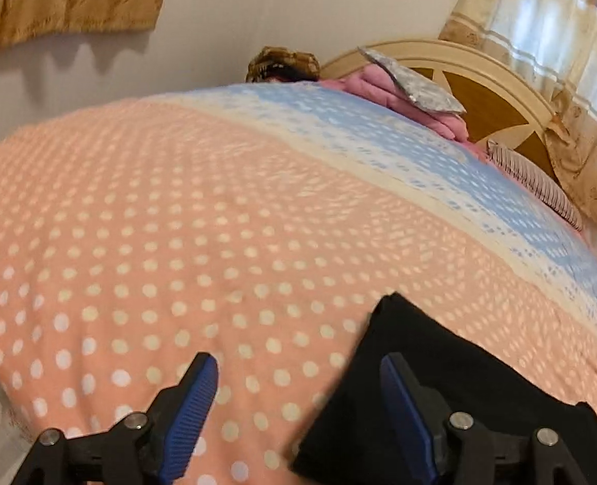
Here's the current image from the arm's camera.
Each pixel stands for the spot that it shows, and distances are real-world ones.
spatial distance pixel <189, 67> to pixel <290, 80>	55 cm
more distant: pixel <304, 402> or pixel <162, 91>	Pixel <162, 91>
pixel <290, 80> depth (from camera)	149 cm
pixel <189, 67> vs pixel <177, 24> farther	Pixel <189, 67>
